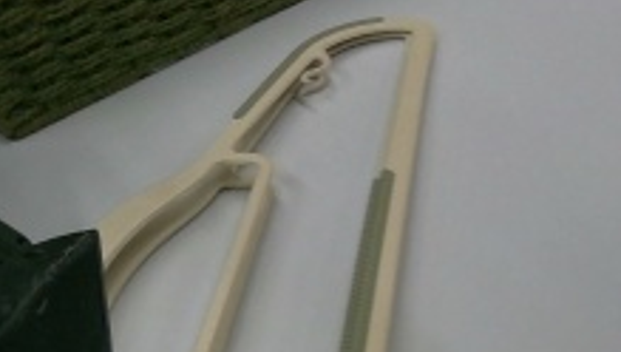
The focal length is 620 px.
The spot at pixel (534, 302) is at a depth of 21 cm.
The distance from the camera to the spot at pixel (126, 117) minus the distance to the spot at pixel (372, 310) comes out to 13 cm.
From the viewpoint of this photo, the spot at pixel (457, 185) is 26 cm away.
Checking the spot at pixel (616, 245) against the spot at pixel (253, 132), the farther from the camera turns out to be the spot at pixel (253, 132).
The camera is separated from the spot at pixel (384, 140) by 29 cm.
